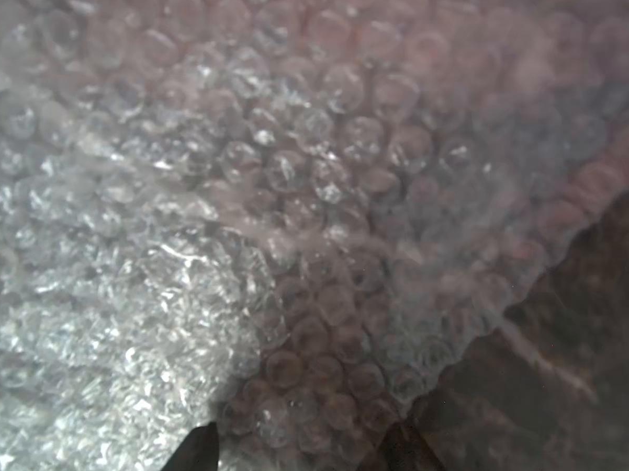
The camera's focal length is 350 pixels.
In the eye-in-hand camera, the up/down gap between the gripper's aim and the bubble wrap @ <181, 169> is 64 mm up.
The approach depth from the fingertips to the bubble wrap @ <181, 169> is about 25 mm.
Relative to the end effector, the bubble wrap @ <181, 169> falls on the left.
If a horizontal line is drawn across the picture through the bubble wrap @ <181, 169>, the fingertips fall below it.
